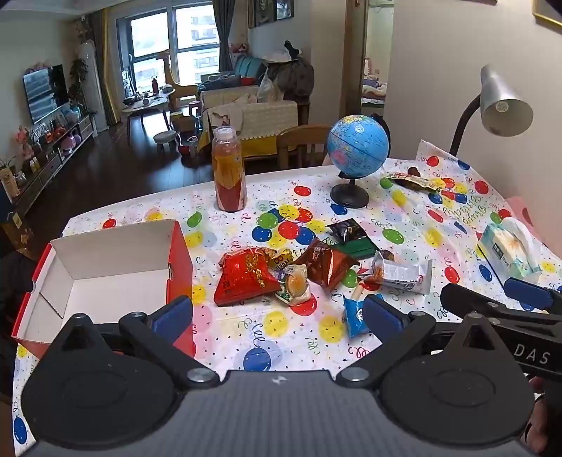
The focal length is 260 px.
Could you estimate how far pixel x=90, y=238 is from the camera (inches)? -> 15.1 in
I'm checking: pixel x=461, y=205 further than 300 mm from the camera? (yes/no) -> yes
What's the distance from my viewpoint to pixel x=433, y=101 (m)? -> 0.840 m
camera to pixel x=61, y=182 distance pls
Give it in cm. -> 227.6 cm
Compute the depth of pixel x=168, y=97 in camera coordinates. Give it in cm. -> 314.7 cm
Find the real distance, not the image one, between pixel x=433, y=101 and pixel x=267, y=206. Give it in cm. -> 85.2 cm
